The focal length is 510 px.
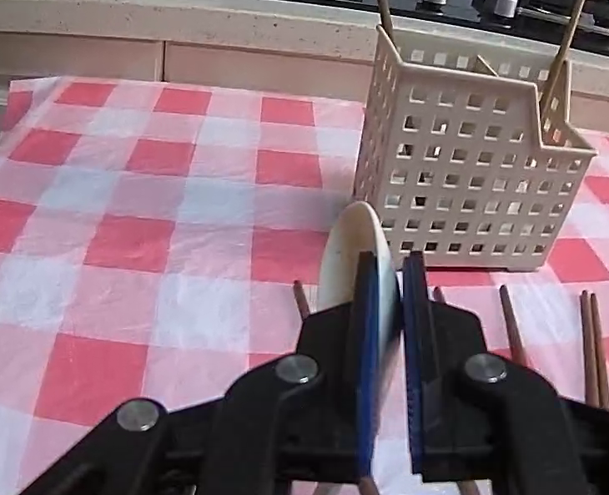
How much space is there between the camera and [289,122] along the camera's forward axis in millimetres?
513

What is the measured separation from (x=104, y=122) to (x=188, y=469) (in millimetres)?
455

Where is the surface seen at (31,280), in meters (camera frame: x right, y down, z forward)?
(-0.176, 0.029, 0.299)

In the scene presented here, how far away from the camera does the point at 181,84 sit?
55.2 centimetres

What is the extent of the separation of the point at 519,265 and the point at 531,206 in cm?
5.5

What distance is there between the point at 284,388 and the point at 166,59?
527 millimetres

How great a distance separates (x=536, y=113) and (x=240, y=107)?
0.333 metres

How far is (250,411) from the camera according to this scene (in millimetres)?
77

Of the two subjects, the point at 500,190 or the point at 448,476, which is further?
the point at 500,190

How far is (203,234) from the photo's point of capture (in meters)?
0.359

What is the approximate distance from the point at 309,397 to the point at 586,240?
0.400 metres

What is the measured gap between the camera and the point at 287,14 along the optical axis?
19.65 inches

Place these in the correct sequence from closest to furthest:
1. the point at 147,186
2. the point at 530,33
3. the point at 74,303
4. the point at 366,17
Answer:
the point at 74,303 < the point at 147,186 < the point at 366,17 < the point at 530,33

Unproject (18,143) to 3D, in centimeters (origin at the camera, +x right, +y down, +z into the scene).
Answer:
(-26.8, -8.1, 41.8)

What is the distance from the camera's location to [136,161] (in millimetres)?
420

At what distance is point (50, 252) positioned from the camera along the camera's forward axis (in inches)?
12.64

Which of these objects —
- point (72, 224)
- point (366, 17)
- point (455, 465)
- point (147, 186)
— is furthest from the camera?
point (366, 17)

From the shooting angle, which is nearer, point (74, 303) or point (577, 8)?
point (74, 303)

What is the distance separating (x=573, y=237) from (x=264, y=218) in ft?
0.859

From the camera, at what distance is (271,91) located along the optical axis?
0.562 metres

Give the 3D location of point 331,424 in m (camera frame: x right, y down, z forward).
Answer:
(0.003, 0.028, 0.079)

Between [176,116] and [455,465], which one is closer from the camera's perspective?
[455,465]

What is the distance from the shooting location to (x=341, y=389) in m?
0.084
